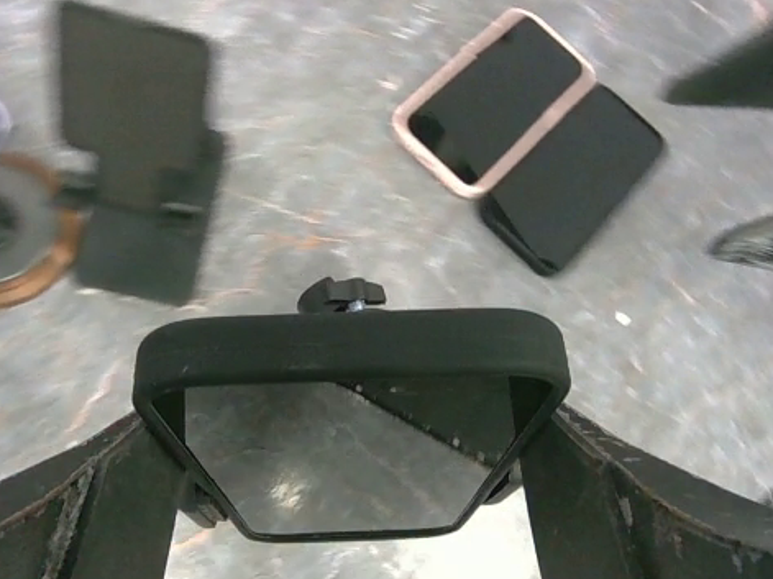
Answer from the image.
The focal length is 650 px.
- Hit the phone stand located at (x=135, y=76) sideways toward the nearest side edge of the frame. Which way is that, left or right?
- left
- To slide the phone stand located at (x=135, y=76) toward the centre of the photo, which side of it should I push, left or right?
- left
